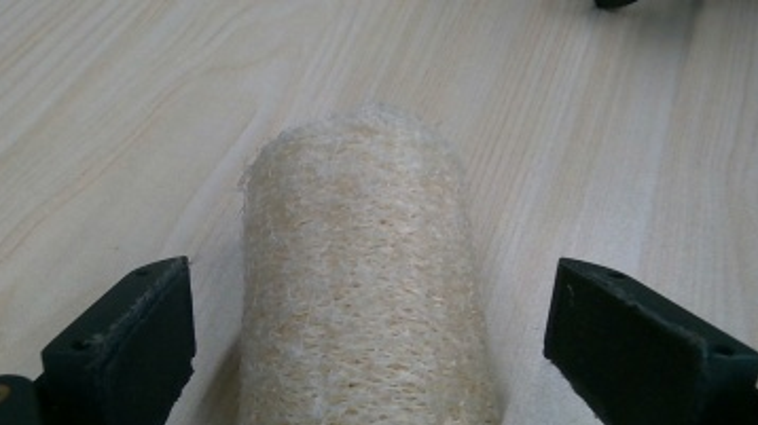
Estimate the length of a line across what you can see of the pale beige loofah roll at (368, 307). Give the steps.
True size ~ 4.3 cm
Endpoints: (243, 311), (476, 305)
Size in the image = sqrt((476 - 243)**2 + (311 - 305)**2) = 233 px
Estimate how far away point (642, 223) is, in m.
0.137
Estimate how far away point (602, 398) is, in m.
0.081
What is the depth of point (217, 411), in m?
0.112
